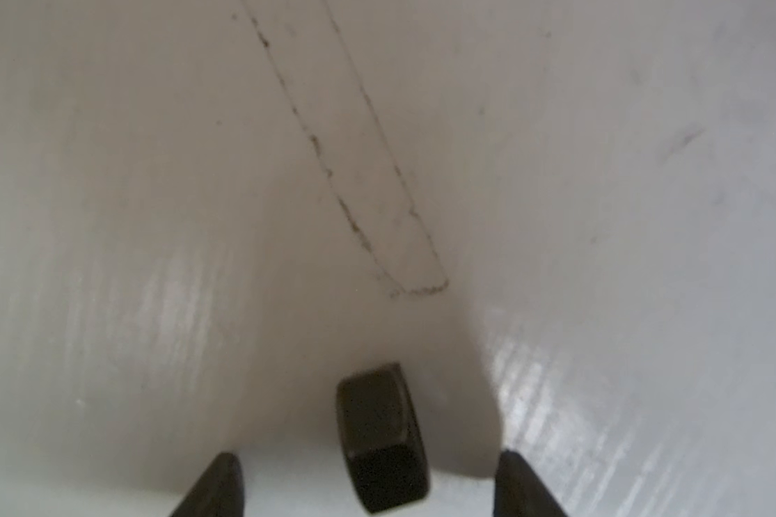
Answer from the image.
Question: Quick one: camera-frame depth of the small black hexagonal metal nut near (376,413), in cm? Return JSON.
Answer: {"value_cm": 8.0}

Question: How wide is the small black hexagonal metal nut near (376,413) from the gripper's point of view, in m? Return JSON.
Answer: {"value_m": 0.013}

